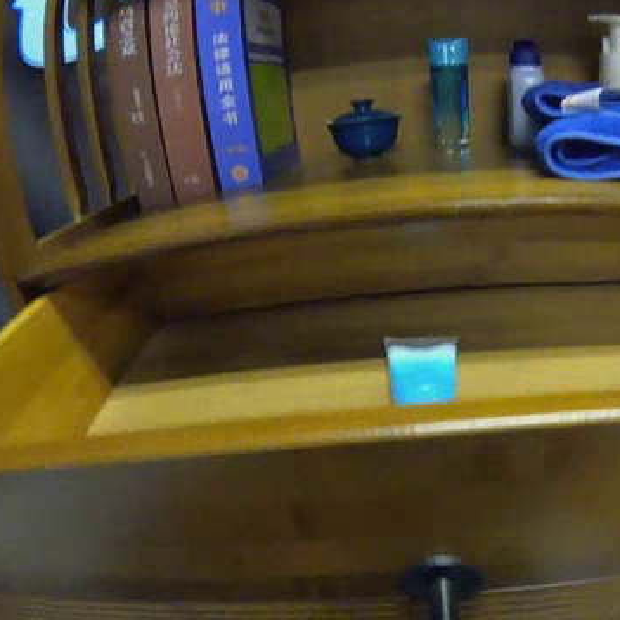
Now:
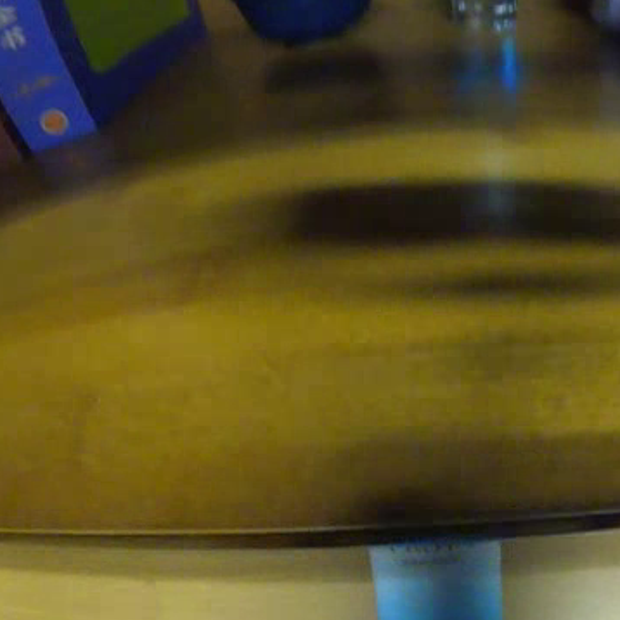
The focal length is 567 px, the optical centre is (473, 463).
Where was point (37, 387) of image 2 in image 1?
[277, 214]
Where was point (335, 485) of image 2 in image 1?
[391, 211]
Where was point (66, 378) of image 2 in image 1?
[292, 211]
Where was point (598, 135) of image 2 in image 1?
[488, 173]
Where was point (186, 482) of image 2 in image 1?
[345, 214]
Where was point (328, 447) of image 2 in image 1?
[389, 208]
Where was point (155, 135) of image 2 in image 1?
[301, 181]
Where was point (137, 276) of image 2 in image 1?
[316, 199]
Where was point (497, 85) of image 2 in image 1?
[453, 167]
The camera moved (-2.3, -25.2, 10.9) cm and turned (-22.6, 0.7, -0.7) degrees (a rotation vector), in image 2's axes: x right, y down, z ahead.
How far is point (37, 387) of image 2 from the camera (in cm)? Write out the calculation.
Same point in image 1: (277, 214)
Lens distortion: too large to triangulate
Depth by eye ≈ 9.4 cm
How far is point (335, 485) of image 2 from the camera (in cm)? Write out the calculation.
Same point in image 1: (391, 211)
Lens distortion: too large to triangulate
Depth by eye ≈ 8.3 cm
